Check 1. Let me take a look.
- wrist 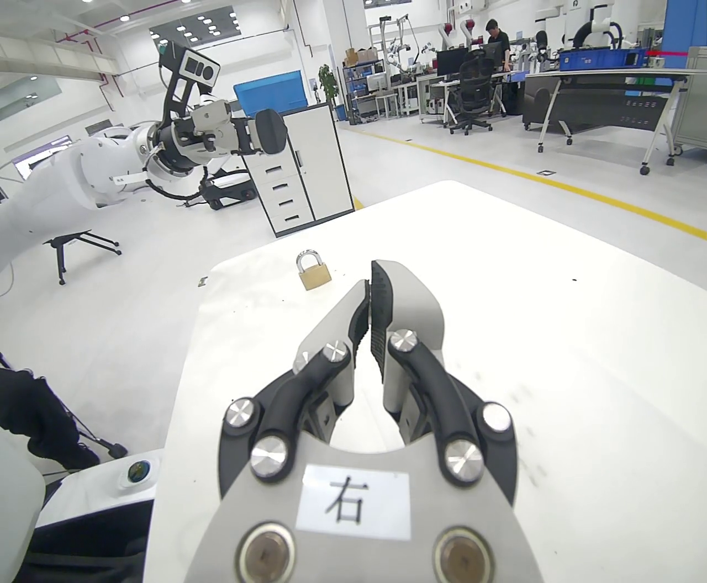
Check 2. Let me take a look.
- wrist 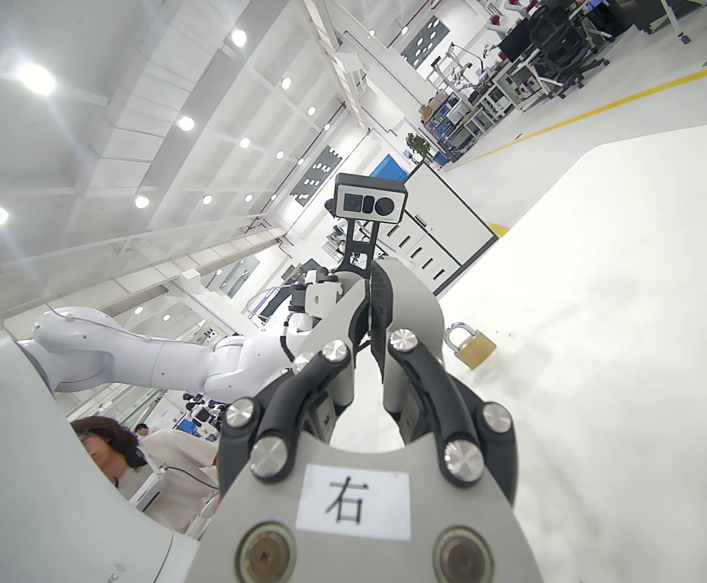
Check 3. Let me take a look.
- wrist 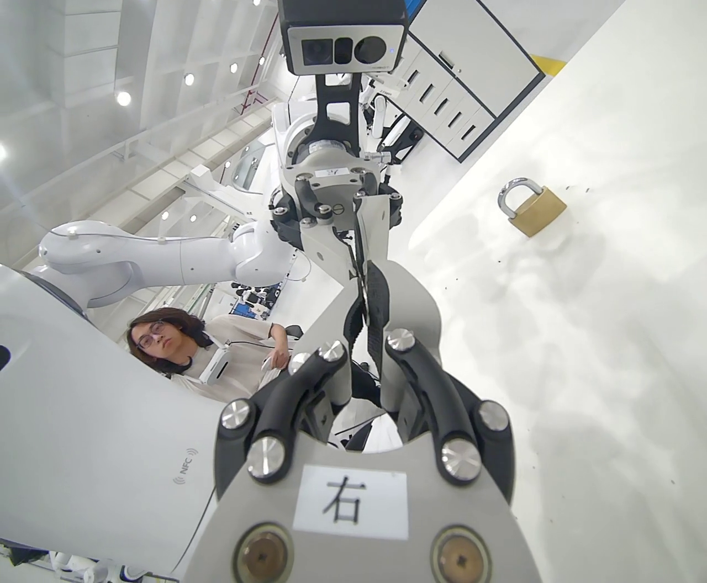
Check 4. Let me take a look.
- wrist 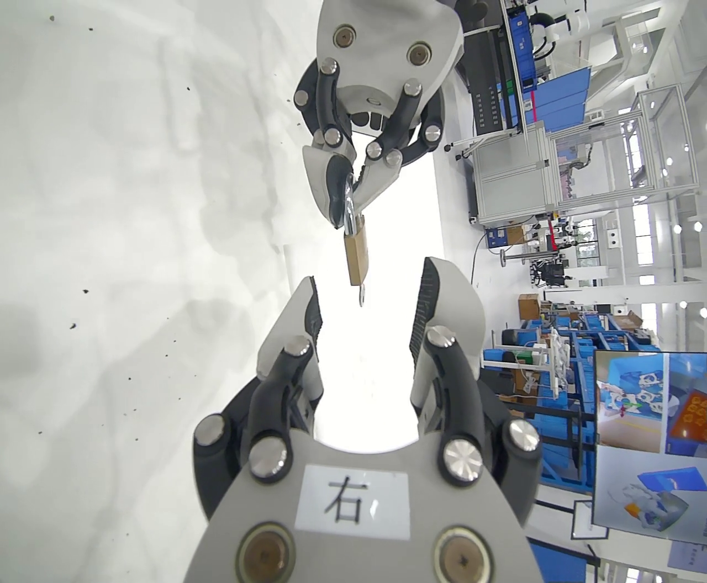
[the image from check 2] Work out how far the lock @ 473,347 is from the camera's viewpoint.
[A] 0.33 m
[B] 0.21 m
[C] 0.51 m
[A] 0.33 m
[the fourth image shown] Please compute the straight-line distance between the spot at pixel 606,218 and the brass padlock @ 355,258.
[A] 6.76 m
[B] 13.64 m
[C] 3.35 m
[A] 6.76 m
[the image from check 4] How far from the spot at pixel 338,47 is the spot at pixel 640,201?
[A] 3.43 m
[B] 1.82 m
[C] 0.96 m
[A] 3.43 m
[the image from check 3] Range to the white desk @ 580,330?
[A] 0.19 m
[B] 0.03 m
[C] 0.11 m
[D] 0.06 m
[A] 0.19 m
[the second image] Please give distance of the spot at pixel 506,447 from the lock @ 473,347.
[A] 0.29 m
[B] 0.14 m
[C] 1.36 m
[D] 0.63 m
[A] 0.29 m
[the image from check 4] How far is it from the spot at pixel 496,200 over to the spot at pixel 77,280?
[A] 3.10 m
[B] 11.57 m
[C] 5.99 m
[A] 3.10 m
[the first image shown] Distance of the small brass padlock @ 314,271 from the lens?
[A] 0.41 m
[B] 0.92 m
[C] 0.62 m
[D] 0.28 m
[A] 0.41 m
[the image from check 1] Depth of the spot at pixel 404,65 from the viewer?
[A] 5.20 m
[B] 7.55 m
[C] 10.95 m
[A] 5.20 m
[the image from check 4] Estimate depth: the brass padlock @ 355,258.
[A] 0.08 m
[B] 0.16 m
[B] 0.16 m
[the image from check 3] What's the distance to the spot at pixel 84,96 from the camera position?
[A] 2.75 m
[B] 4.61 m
[A] 2.75 m
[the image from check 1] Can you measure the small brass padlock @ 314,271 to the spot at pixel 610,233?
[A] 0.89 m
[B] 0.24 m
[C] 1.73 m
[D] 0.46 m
[C] 1.73 m
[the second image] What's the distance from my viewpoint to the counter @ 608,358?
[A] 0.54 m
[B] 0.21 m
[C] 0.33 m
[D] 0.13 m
[B] 0.21 m
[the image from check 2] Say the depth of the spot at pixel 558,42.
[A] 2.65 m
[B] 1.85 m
[A] 2.65 m
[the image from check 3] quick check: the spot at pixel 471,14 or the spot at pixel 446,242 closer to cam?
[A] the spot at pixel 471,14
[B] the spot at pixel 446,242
[B] the spot at pixel 446,242
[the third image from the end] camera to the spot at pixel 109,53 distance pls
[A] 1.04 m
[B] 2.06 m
[B] 2.06 m
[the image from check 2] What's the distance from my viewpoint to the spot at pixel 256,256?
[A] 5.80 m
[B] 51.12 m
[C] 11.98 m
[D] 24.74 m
[A] 5.80 m
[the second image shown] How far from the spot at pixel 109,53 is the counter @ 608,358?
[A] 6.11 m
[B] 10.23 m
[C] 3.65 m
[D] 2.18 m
[C] 3.65 m
